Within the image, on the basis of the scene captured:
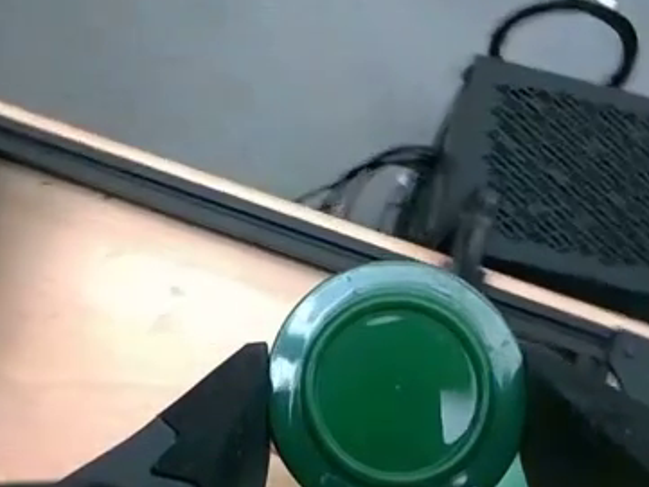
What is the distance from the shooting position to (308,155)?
1.26 m

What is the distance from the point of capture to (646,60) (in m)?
1.39

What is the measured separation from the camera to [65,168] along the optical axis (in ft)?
1.07

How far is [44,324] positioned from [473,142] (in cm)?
50.0

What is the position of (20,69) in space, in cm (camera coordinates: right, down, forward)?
(-66.3, -38.0, 129.4)

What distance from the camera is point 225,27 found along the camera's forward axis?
1.34m

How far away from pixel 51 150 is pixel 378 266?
28.8 cm

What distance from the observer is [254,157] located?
1259 millimetres

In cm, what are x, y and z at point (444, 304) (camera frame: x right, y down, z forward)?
(2.0, 1.0, 9.4)

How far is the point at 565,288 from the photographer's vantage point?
652 millimetres

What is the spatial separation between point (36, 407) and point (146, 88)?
1.10m

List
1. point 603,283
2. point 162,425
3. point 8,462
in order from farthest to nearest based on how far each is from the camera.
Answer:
point 603,283 > point 8,462 > point 162,425

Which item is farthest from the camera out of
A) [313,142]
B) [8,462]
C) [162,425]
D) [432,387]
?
[313,142]

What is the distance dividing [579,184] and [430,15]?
0.87 metres

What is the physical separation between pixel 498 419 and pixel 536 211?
0.60 metres

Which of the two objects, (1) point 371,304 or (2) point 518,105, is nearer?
(1) point 371,304

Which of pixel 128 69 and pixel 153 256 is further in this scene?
pixel 128 69

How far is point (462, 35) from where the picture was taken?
1369mm

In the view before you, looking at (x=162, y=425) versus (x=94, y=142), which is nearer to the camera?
(x=162, y=425)

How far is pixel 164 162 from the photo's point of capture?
344 millimetres

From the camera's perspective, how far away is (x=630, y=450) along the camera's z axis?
0.210 feet

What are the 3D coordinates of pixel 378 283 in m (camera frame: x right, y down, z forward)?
(0.009, 0.007, 0.096)
